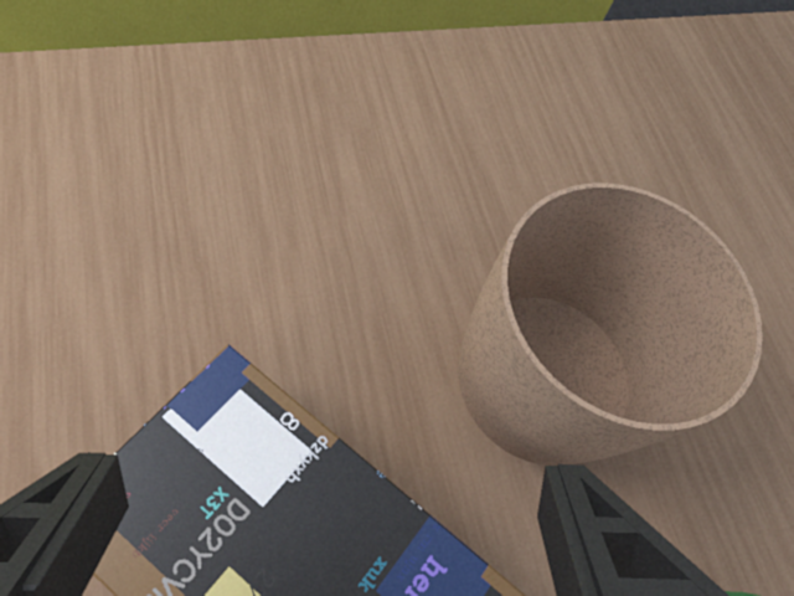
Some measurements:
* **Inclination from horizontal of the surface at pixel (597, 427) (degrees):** 89
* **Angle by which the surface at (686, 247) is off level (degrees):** 89
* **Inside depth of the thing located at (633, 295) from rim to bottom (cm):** 7.6
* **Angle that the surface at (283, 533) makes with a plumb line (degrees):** 90
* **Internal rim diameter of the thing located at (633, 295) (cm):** 8.2
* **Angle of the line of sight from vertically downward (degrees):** 27
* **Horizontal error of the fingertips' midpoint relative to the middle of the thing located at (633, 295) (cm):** 11.5
